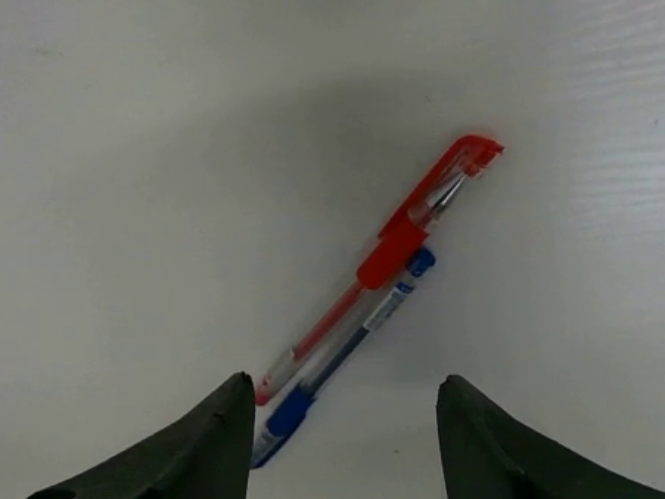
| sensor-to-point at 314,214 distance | 203 mm. |
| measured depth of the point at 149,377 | 266 mm. |
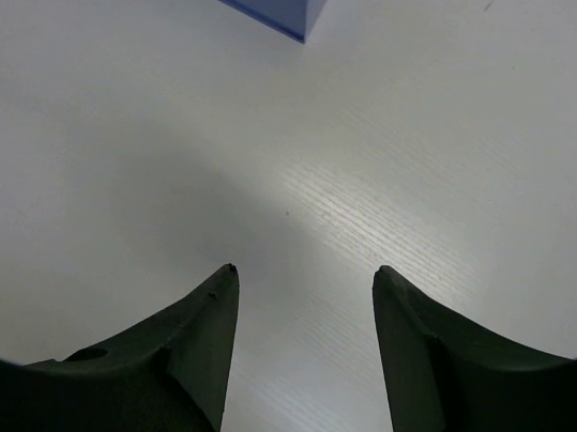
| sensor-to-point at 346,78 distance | 347 mm. |
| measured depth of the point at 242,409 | 352 mm. |
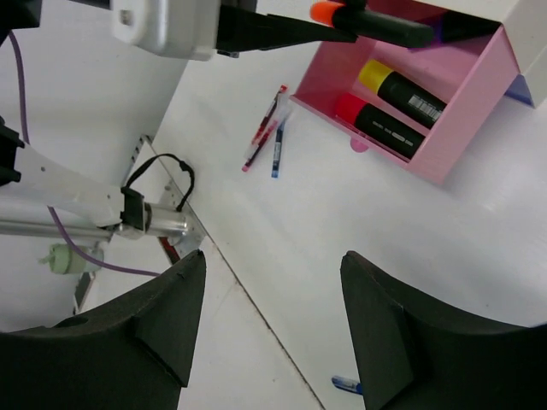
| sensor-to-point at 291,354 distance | 478 mm. |
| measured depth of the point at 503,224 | 325 mm. |
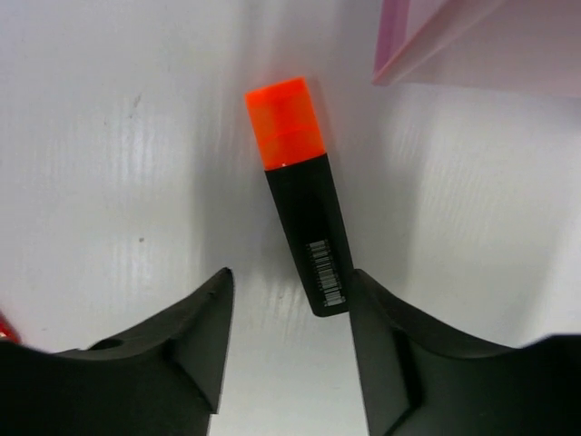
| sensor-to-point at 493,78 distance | 148 mm. |
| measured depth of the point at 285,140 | 143 mm. |
